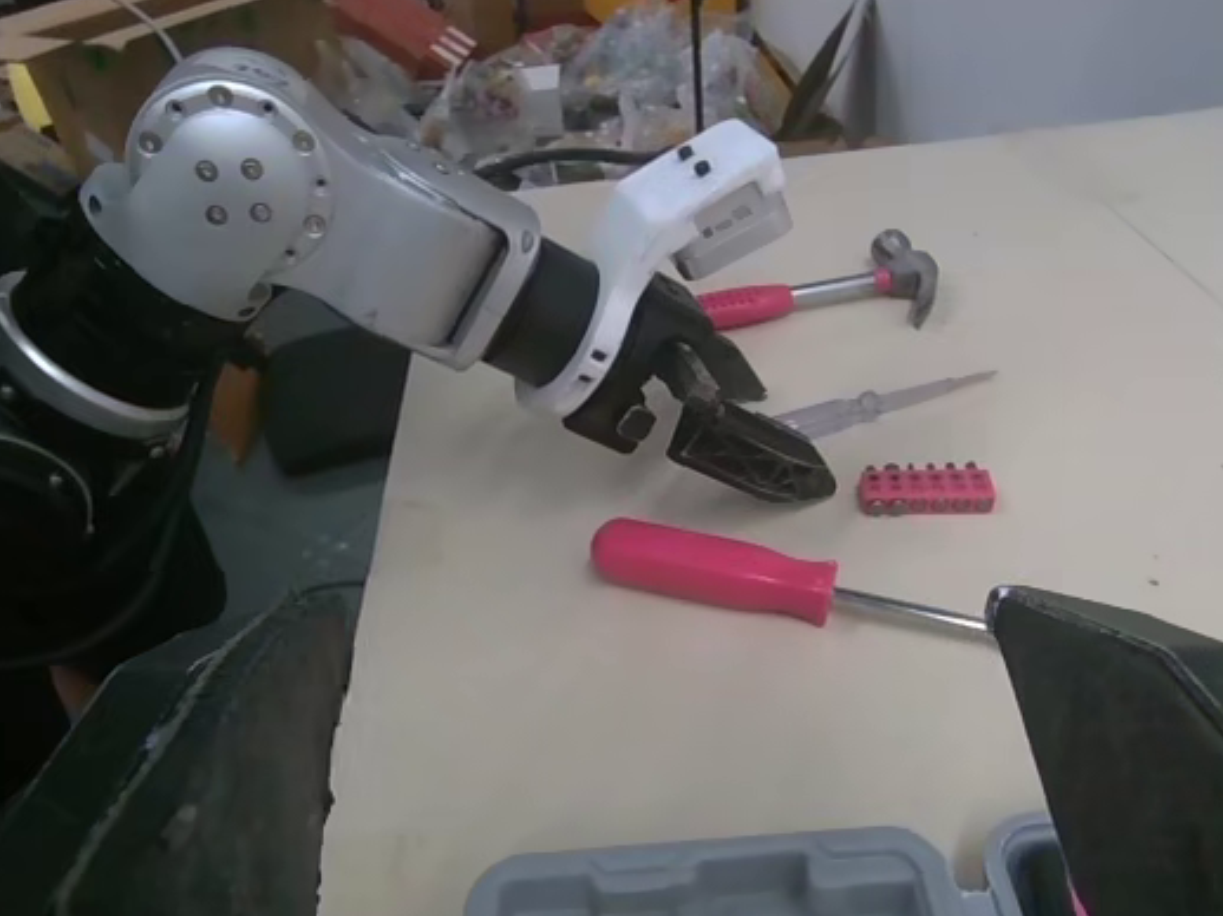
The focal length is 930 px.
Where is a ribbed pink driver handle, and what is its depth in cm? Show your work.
Location: (643, 555)
Endpoints: (594, 544), (832, 595)
Size in the image = sqrt((832 - 594)^2 + (595 - 544)^2) = 243 px
True size ≈ 8.5 cm
Depth = focal length * true size / size in the image = 930 * 8.5 / 243 = 32.5 cm
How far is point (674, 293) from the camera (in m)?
0.345
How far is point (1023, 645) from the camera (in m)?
0.096
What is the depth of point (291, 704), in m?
0.081
